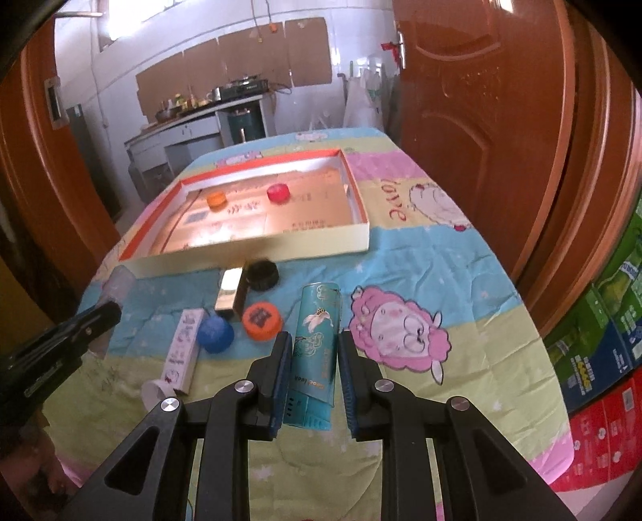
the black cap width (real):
3 centimetres
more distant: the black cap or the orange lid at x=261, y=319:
the black cap
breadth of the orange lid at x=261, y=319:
3 centimetres
